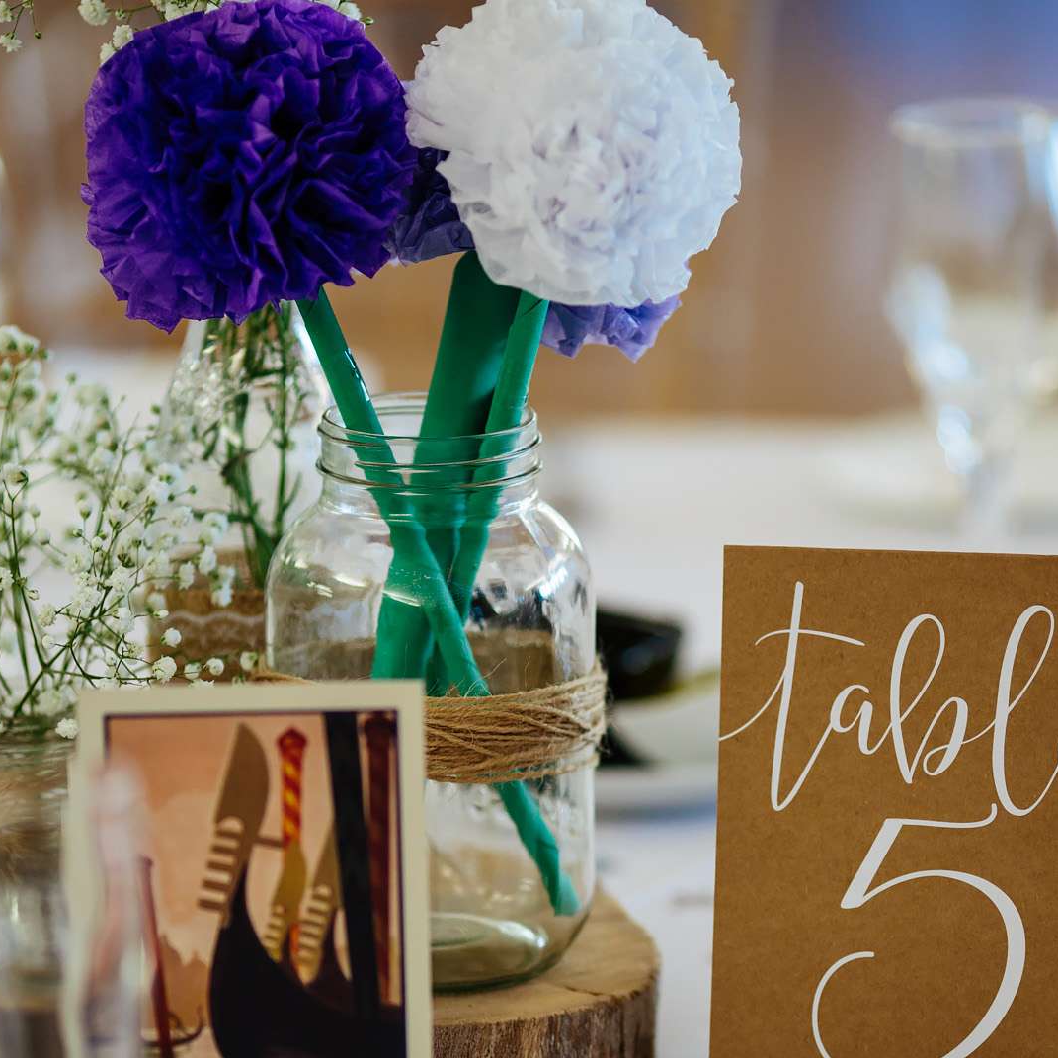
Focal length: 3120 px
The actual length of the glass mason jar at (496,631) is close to 17.4 cm.
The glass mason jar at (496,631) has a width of 9.2 cm.
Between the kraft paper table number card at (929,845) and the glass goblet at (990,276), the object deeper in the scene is the glass goblet.
